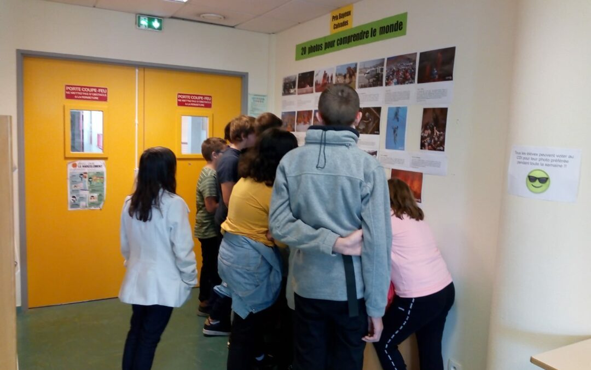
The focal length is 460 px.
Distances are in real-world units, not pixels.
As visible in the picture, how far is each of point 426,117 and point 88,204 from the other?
9.16 ft

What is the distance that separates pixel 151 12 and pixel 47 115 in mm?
1157

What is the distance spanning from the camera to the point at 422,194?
262 centimetres

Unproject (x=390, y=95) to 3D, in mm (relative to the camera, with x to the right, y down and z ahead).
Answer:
(595, -559, 2857)

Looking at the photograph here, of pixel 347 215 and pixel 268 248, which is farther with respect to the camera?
pixel 268 248

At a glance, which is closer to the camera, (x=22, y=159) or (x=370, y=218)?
(x=370, y=218)

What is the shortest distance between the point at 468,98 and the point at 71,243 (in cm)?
321

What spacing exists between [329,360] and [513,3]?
1.79 meters

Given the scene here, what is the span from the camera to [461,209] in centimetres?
238

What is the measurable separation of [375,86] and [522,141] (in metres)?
1.32

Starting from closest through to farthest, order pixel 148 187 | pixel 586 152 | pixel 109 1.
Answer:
pixel 586 152
pixel 148 187
pixel 109 1

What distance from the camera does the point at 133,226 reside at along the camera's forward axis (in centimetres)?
216

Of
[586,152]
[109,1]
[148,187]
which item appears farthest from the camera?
[109,1]

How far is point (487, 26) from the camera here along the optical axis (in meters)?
2.24

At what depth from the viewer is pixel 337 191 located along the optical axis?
68.2 inches

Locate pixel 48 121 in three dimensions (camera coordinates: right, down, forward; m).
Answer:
(-1.94, -0.49, 3.61)

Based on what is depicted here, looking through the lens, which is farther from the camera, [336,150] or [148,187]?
[148,187]

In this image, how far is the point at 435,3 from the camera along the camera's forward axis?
8.38 feet

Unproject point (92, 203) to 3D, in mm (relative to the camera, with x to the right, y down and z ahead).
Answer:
(-1689, 150, 3820)

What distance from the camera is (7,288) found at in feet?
5.12

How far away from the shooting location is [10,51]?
3.34m

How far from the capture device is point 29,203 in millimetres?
3611

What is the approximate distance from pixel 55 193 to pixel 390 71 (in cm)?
276
